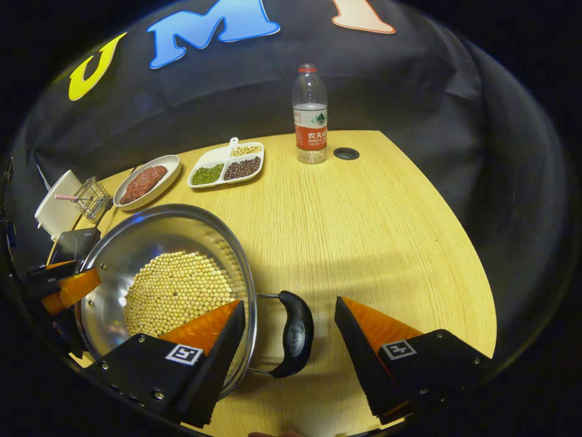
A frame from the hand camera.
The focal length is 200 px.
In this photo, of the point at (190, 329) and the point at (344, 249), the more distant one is the point at (344, 249).
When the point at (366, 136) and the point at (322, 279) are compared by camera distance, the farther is the point at (366, 136).
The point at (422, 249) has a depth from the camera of 209mm.
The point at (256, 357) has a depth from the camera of 145mm.
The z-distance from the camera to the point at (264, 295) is 189mm.
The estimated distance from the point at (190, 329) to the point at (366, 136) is 539mm.
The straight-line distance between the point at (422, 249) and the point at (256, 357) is 243mm.
